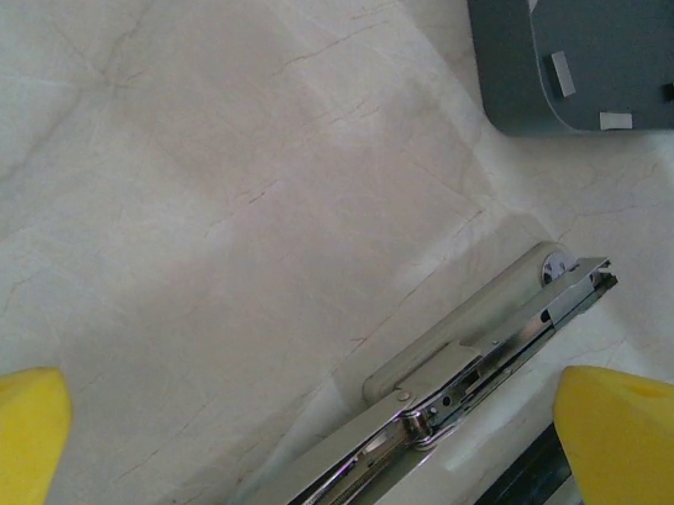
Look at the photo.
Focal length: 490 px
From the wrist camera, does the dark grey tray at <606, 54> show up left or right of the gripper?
right
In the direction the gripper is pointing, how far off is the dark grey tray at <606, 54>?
26.9 centimeters
